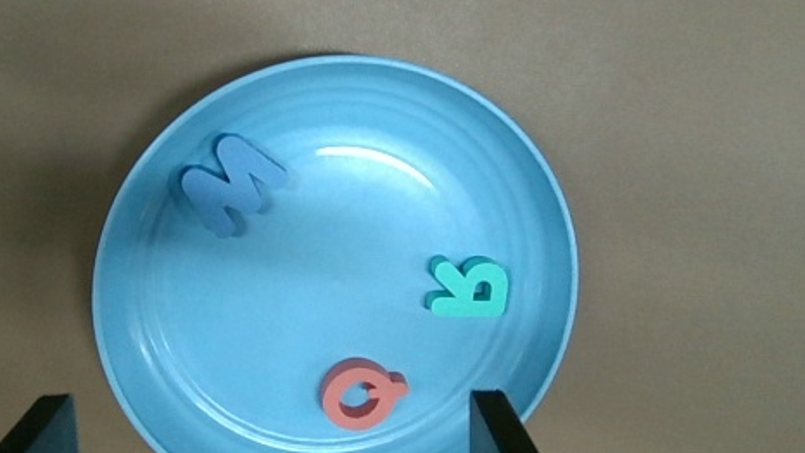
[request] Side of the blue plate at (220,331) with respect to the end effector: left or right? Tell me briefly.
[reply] Pretty sure it's left.
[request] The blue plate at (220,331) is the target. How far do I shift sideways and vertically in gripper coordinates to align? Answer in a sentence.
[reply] The gripper should go 30 mm to the left and 29 mm down.
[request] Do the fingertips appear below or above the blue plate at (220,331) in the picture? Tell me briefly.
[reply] The fingertips appear below the blue plate at (220,331) in the picture.
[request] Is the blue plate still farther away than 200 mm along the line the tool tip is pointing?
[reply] No
